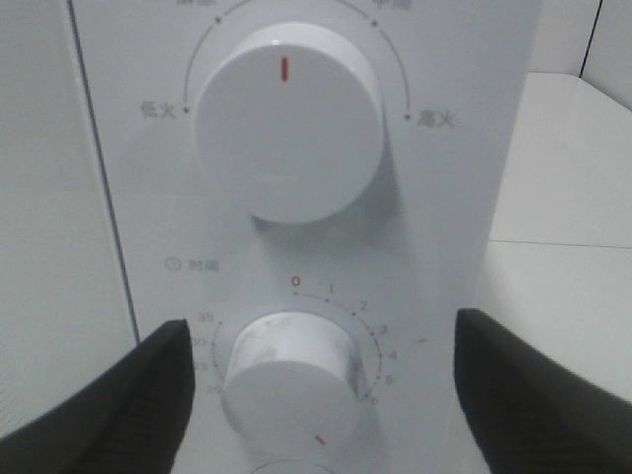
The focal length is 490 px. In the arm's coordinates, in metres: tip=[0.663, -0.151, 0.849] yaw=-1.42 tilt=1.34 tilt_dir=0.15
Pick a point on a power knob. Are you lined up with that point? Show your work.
Power knob: at (288, 122)
Spot straight below the gripper: (317, 346)
Gap right in the image ~ -0.006 m
Gap up in the image ~ 0.004 m
Image right, in the arm's axes = (cos(yaw), sin(yaw)) = (cos(-1.42), sin(-1.42)) = (0.150, -0.989)
Image up, in the arm's axes = (-sin(yaw), cos(yaw)) = (0.989, 0.150)
Move = gap right * image right + gap up * image up = -0.006 * (0.150, -0.989) + 0.004 * (0.989, 0.150) = (0.003, 0.007) m
Target = tip + move = (0.663, -0.151) + (0.003, 0.007) = (0.666, -0.144) m
Length of the move = sqrt(0.003**2 + 0.007**2) = 0.008 m
Lined up (within 0.02 m)? 0.008 < 0.02, so yes
